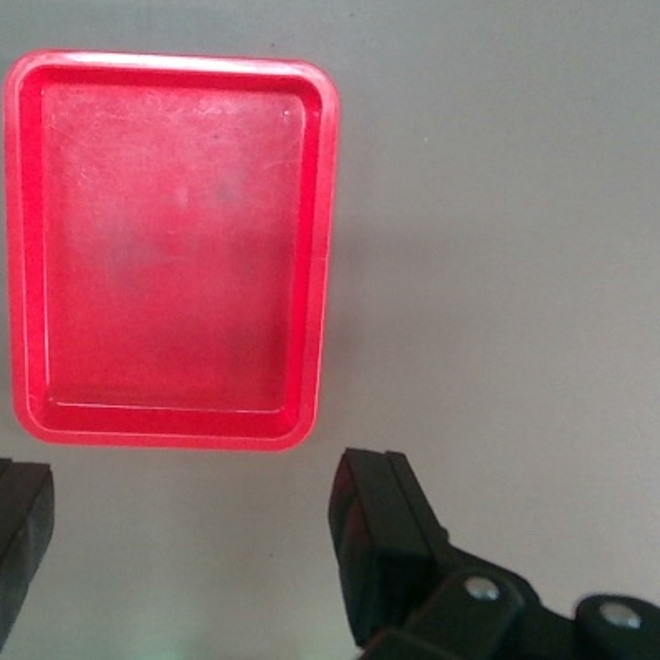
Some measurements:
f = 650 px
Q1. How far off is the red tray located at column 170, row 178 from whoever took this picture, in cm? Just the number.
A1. 55

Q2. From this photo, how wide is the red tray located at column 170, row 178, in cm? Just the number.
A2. 26

